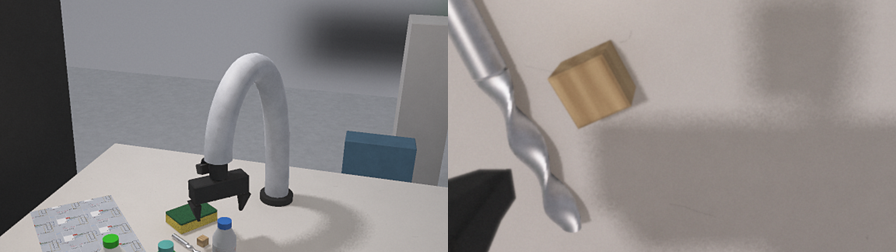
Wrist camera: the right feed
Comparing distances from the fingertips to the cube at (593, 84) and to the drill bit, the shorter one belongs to the cube.
